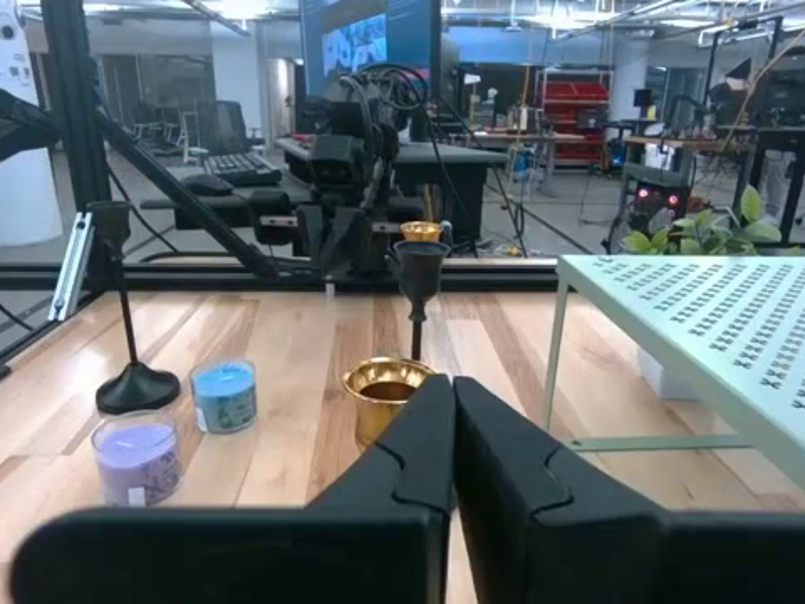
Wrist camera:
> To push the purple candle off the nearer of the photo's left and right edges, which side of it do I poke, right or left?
right
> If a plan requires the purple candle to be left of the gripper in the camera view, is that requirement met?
yes
